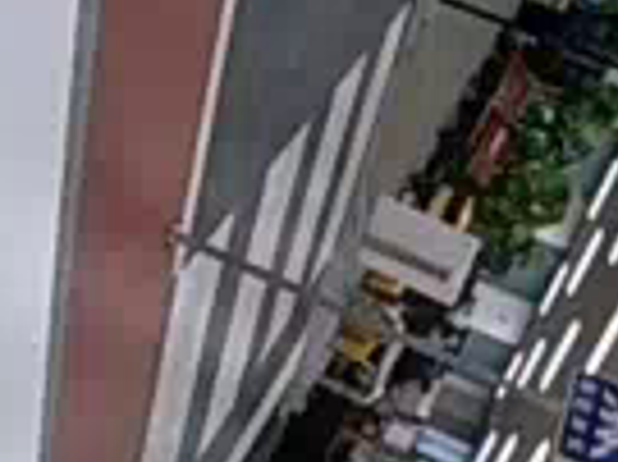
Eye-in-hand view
- Distance from camera to point column 38, row 57: does it exceed 1.3 feet? Write 1 for yes and 0 for no.
- 1
- What's the z-distance of point column 258, row 349 from the camera?
- 20.9 feet
- How far apart, point to point, are point column 43, row 272 and point column 258, row 349?
- 19.0 feet
